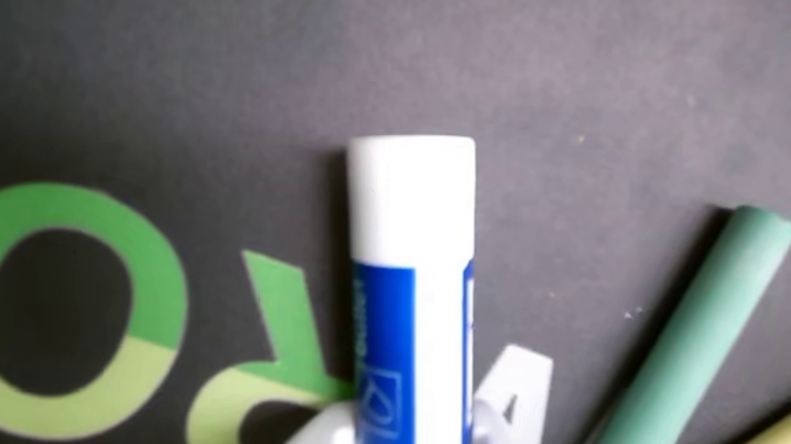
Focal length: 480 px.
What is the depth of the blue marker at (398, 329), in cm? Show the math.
Actual size ≈ 1.7 cm
Endpoints: (355, 329), (471, 329)
Size in pixels = 471 − 355 = 116 px
Distance = focal length × actual size ÷ size in pixels = 480 × 1.7 ÷ 116 = 7.0 cm
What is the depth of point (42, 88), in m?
0.071
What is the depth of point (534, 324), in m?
0.085
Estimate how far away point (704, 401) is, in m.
0.091
